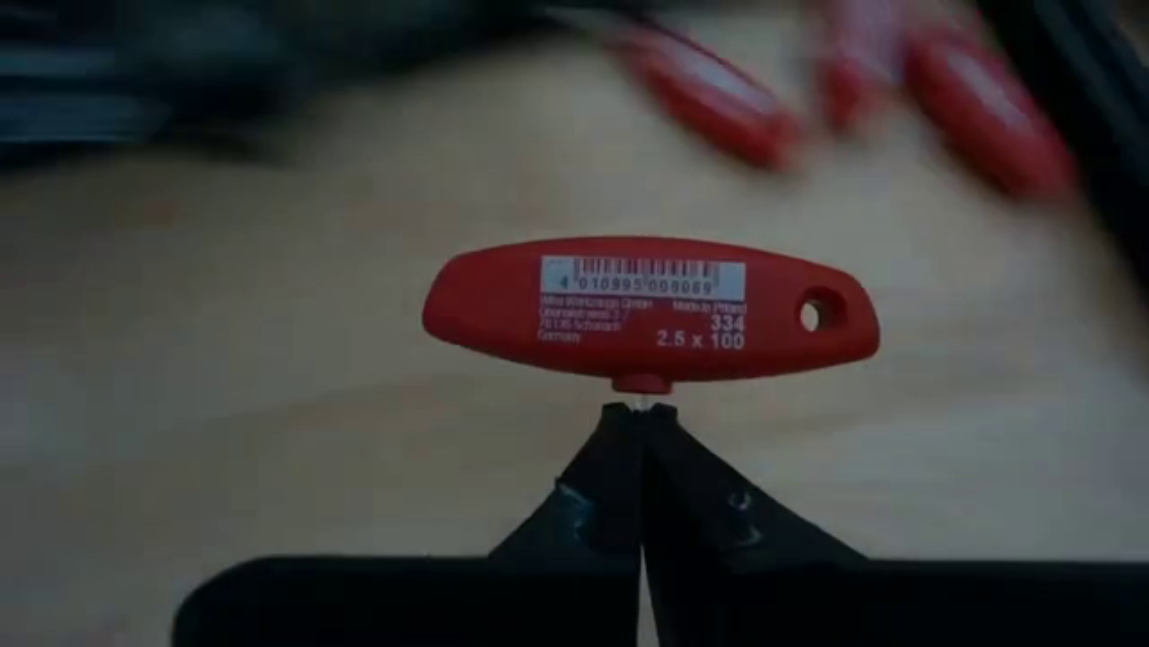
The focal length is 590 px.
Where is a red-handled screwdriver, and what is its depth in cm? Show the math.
Location: (708, 92)
Edges: (659, 101), (696, 43)
Size in the image = √((696 - 659)² + (101 - 43)²) = 69 px
Physical size ≈ 2.4 cm
Distance = focal length × physical size / size in the image = 590 × 2.4 / 69 = 20.5 cm
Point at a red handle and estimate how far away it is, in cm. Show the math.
Location: (652, 313)
Edges: (424, 315), (875, 315)
Size in the image = 875 - 424 = 451 px
Physical size ≈ 7.5 cm
Distance = focal length × physical size / size in the image = 590 × 7.5 / 451 = 9.8 cm
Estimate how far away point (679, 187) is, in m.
0.201
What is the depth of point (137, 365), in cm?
20.7
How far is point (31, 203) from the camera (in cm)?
23.7
